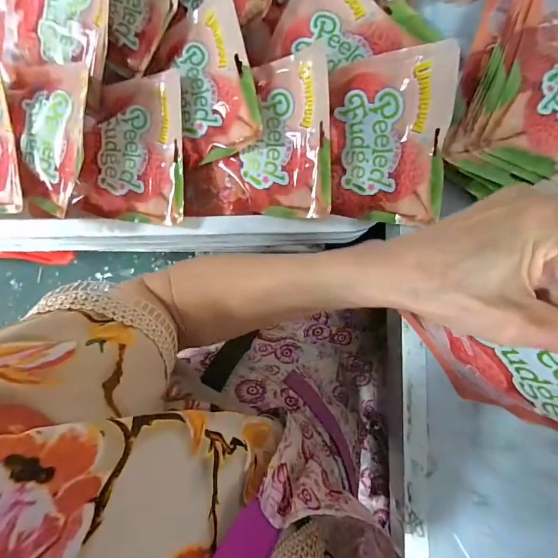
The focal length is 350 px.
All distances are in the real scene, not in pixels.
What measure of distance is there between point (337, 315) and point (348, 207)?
0.148 metres

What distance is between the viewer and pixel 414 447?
366 millimetres

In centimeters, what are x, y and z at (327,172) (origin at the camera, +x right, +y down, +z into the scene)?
(4.6, -10.0, 33.5)

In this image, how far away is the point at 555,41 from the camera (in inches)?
12.73

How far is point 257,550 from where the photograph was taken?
0.174 m

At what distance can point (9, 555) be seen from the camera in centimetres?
9.4

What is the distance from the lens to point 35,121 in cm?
37.4

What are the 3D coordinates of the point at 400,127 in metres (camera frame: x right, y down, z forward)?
(0.115, -0.144, 0.335)

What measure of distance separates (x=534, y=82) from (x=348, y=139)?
0.539 feet

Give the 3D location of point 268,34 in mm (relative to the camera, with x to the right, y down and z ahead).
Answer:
(-11, -257, 372)

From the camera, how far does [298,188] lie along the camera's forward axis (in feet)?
1.173

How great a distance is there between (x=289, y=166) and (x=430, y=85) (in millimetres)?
142

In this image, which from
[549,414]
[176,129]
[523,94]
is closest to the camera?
[549,414]

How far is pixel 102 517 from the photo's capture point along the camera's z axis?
0.117 metres

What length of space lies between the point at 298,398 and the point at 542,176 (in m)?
0.306

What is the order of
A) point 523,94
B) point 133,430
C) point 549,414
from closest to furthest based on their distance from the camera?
point 133,430 < point 549,414 < point 523,94

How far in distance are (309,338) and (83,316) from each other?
0.922ft

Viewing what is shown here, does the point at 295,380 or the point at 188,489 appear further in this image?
the point at 295,380

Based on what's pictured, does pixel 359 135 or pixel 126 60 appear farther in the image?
pixel 126 60

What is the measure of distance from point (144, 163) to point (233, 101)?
11.5 cm

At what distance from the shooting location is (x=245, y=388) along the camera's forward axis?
33.8 centimetres

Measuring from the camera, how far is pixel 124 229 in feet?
1.299

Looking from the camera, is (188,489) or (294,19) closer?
(188,489)
